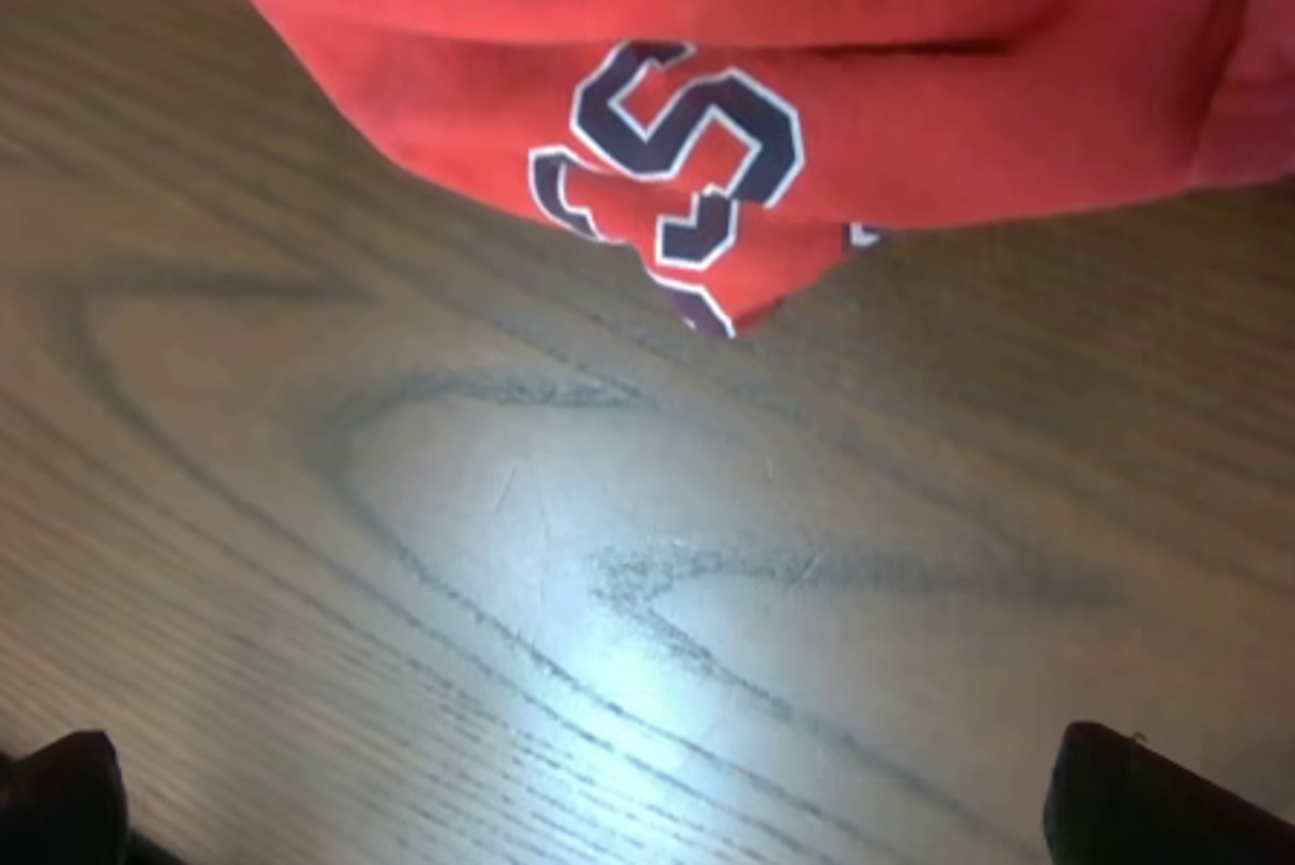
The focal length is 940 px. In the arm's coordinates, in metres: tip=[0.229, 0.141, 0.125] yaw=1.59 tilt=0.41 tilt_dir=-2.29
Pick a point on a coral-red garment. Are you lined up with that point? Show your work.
Coral-red garment: pixel (738, 105)
Spot straight below the gripper: (757, 519)
Gap right in the image ≈ -0.002 m
Gap up in the image ≈ 0.088 m
Image right, in the arm's axes = (cos(yaw), sin(yaw)) = (cos(1.59), sin(1.59)) = (-0.019, 1.000)
Image up, in the arm's axes = (-sin(yaw), cos(yaw)) = (-1.000, -0.019)
Move = gap right · image right + gap up · image up = -0.002 · (-0.019, 1.000) + 0.088 · (-1.000, -0.019) = (-0.088, -0.004) m
Goal = tip + move = (0.229, 0.141) + (-0.088, -0.004) = (0.141, 0.137) m
Length of the move = √((-0.088)² + (-0.004)²) = 0.088 m
Lined up (within 0.02 m)? 0.088 ≥ 0.02, so no
